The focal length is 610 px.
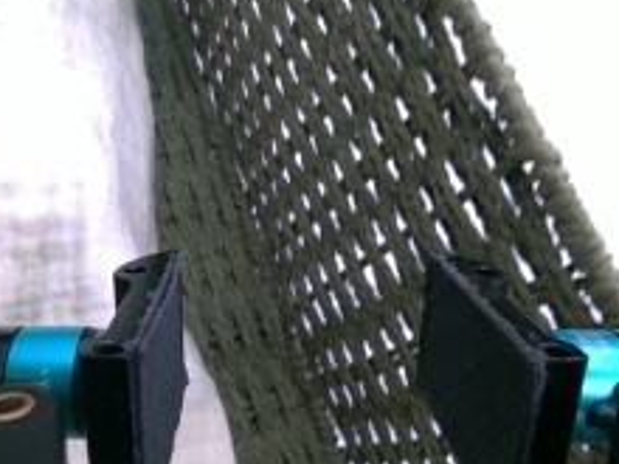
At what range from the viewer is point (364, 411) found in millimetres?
189

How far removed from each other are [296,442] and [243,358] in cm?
3.3

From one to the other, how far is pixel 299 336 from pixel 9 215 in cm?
10.4

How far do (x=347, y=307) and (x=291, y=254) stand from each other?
0.106 feet

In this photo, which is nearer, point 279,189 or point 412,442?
point 412,442

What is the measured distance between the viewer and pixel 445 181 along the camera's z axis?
0.501ft

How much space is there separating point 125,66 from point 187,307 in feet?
0.271

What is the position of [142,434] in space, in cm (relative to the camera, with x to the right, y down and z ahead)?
(-2.0, 2.5, 7.1)

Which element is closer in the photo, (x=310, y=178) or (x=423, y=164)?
(x=423, y=164)

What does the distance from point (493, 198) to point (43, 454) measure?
0.369 ft

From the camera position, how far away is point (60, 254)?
0.152m

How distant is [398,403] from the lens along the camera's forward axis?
0.176 m

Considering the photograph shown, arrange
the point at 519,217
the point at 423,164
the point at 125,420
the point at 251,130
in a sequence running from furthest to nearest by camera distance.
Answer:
the point at 251,130
the point at 423,164
the point at 519,217
the point at 125,420

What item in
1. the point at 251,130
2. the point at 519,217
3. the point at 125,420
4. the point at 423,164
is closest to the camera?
the point at 125,420

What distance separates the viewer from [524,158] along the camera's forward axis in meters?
0.135

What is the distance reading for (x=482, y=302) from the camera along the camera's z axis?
0.088 meters

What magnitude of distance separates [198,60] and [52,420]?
0.673 feet

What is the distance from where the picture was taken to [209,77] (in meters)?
0.241

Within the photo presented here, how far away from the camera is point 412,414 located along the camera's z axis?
0.559 ft

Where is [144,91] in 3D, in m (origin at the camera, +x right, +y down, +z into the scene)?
(-0.058, -0.049, 0.213)

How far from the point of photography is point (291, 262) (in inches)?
8.26

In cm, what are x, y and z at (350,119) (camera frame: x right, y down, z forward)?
(1.1, -3.2, 17.7)
